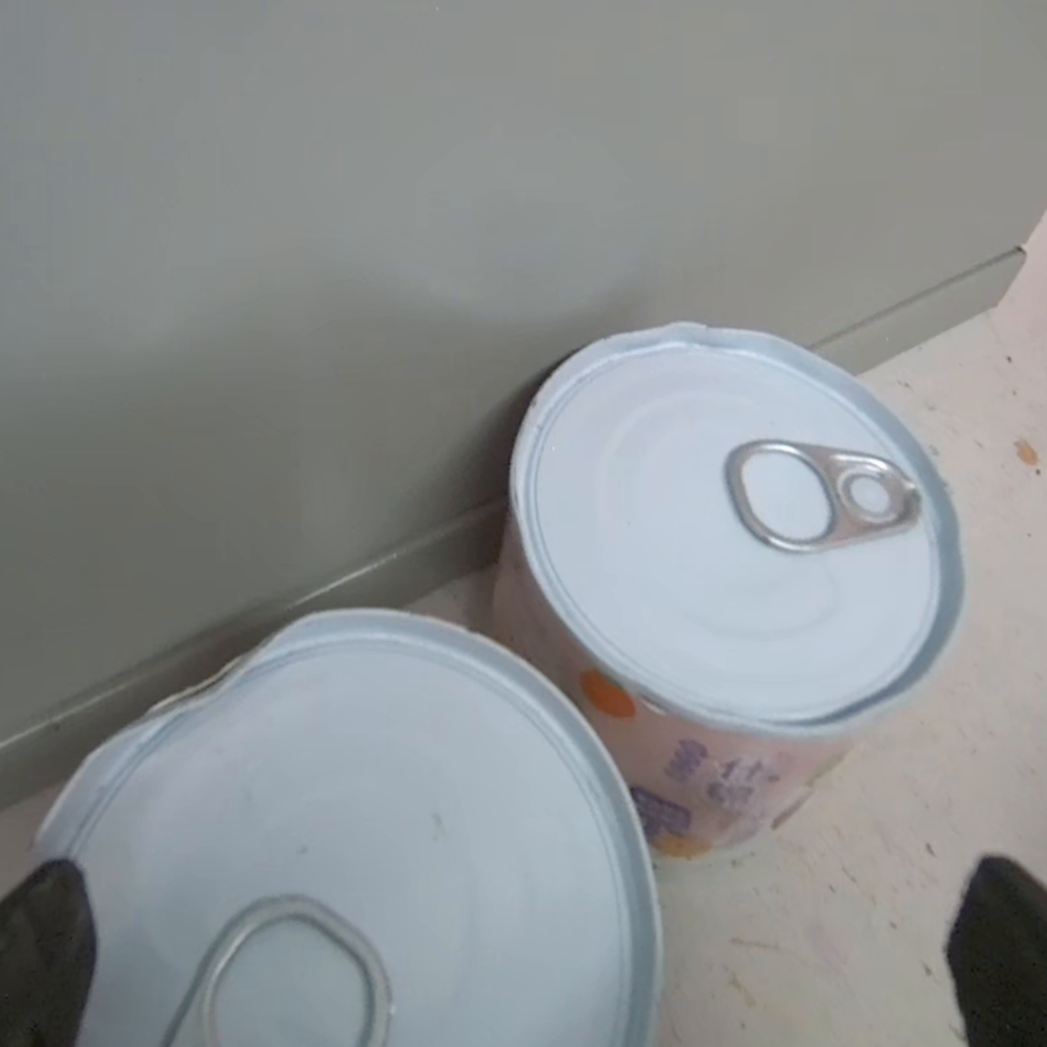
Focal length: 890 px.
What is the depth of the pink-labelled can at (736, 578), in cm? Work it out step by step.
Physical size ~ 7.3 cm
Endpoints: (573, 356), (855, 740)
Size in the image = sqrt((855 - 573)**2 + (740 - 356)**2) = 476 px
Distance from the camera = focal length * physical size / size in the image = 890 * 7.3 / 476 = 13.6 cm
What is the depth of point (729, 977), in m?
0.158
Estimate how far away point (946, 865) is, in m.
0.174
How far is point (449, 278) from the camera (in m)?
0.137
